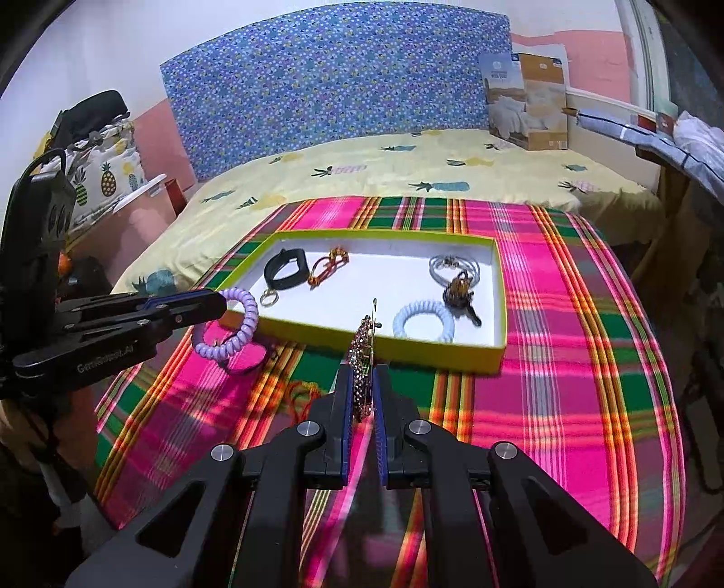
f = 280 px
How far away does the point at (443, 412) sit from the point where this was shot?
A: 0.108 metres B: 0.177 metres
B: 0.177 metres
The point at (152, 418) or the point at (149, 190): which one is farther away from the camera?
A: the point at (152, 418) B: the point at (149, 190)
B: the point at (149, 190)
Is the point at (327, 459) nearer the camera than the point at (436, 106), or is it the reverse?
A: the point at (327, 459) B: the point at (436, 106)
A: the point at (327, 459)
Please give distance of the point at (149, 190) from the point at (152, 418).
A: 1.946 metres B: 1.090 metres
B: 1.090 metres
